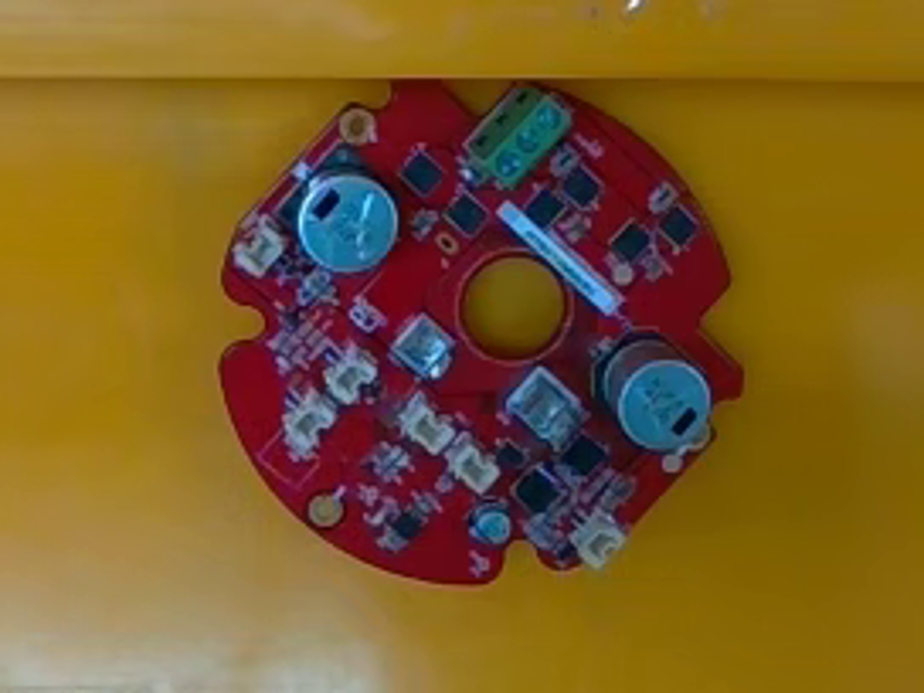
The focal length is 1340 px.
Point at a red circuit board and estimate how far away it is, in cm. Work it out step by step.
Pixel: (327, 409)
Edges: (303, 521), (645, 148)
Size in the image = √((645 − 303)² + (521 − 148)²) = 506 px
Physical size ≈ 9.0 cm
Depth = focal length × physical size ÷ size in the image = 1340 × 9.0 ÷ 506 = 23.8 cm
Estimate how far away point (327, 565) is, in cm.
26.2
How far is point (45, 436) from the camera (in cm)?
25.1
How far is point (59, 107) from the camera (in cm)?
23.1
